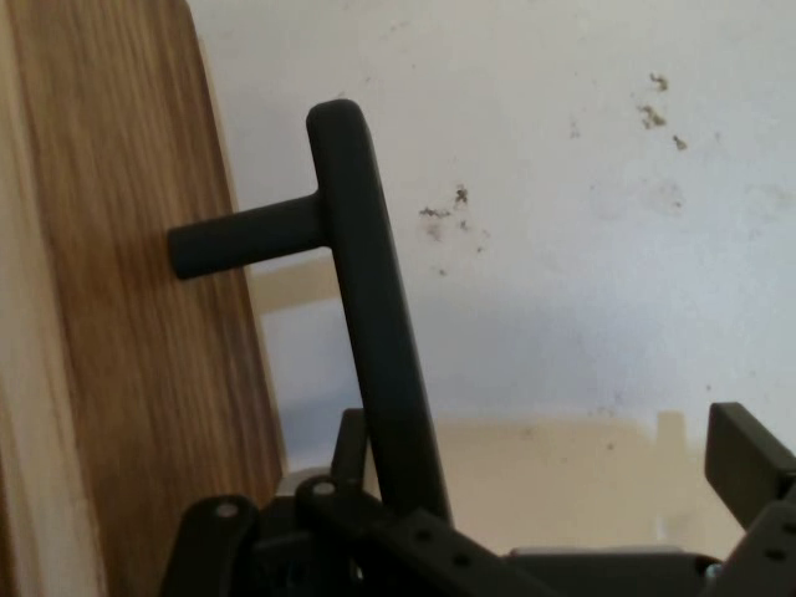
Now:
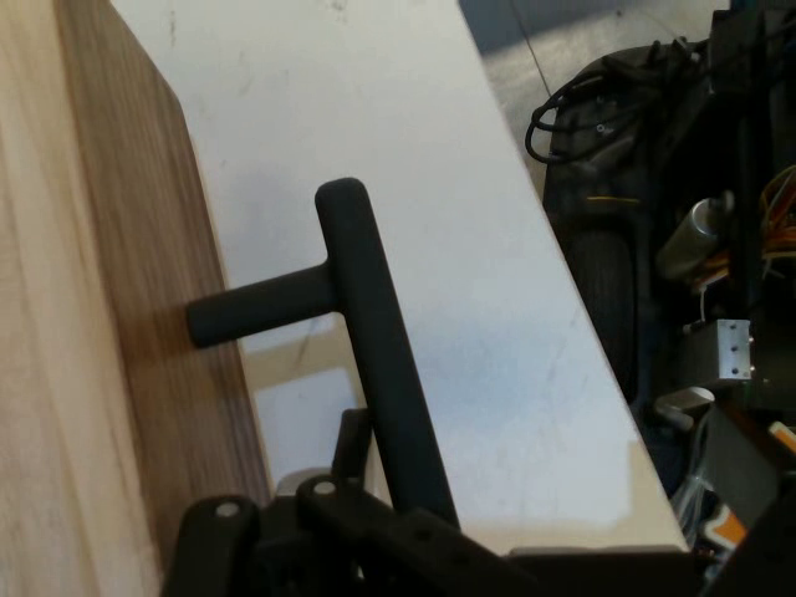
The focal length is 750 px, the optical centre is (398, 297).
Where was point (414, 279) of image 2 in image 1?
out of view
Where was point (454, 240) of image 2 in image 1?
out of view
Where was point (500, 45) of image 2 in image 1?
out of view
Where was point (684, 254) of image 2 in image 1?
out of view
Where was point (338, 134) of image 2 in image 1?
out of view
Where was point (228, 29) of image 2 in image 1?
out of view
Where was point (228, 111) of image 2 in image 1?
out of view
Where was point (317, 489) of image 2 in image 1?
on the gripper
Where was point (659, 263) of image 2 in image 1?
out of view
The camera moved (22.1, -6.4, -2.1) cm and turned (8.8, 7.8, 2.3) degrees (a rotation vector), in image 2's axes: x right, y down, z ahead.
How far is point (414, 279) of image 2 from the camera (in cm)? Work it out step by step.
In image 1: out of view, so can't triangulate
Estimated depth ≈ 27.4 cm
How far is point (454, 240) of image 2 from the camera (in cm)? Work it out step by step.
In image 1: out of view, so can't triangulate
Estimated depth ≈ 27.6 cm
